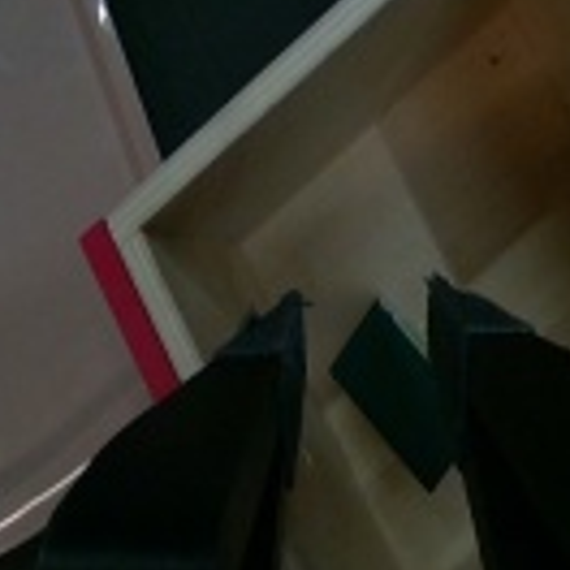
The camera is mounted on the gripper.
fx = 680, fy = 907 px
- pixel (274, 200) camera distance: 20.6 cm
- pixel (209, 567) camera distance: 7.3 cm
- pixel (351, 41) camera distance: 13.6 cm
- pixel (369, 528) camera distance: 20.8 cm
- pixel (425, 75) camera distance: 21.4 cm
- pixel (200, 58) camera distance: 22.8 cm
